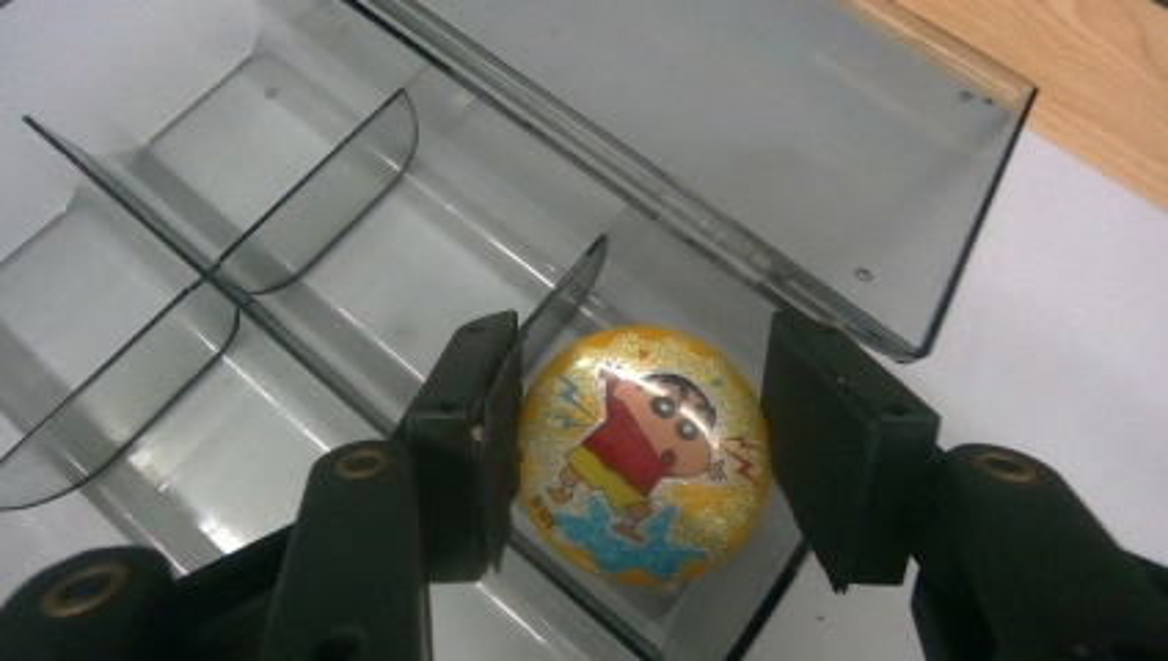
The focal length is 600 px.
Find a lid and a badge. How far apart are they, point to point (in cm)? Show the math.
Lid: pixel (800, 122), depth ≈ 16.8 cm
Badge: pixel (643, 428), depth ≈ 8.6 cm
Difference across the image ≈ 9.0 cm
Depth difference = 16.8 - 8.6 = 8.2 cm
Total distance = √(difference across the image² + depth difference²) = √(9.0² + 8.2²) = 12.2 cm
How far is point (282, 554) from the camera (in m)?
0.066
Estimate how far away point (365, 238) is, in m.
0.150
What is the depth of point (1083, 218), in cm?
16.1
